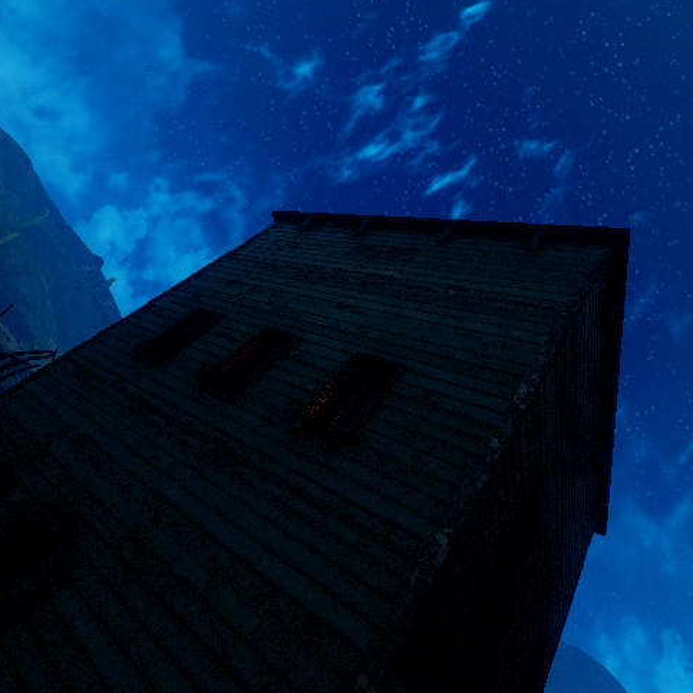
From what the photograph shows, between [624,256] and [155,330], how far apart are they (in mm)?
8441

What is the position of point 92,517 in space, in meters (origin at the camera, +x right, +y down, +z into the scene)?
(-2.90, 1.93, 5.57)

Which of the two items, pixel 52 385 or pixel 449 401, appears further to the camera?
pixel 52 385

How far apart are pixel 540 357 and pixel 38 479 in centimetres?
668

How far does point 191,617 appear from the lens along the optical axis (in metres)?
4.34

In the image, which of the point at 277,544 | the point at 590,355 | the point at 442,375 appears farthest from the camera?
the point at 590,355

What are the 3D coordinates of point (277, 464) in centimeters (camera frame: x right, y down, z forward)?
(-78, 134, 549)

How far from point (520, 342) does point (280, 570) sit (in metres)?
3.93

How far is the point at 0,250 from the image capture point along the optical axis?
176ft

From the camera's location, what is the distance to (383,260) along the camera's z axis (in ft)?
29.1

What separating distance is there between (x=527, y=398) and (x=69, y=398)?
23.1ft

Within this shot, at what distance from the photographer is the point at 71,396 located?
7774mm

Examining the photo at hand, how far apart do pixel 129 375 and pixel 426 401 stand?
509 centimetres

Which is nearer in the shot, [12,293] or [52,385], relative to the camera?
[52,385]

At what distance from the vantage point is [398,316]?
725cm

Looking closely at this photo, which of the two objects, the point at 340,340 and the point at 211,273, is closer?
the point at 340,340

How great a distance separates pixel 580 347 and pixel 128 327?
8.27 metres

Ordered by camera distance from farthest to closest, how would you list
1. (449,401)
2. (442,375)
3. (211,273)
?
(211,273) > (442,375) > (449,401)

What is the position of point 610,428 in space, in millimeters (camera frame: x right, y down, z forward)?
(5578, 1692, 9715)

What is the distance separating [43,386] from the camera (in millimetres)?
8261

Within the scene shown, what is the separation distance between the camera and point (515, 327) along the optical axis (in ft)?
20.6

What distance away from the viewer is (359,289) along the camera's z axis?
26.9ft

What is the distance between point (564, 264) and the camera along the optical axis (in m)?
7.20
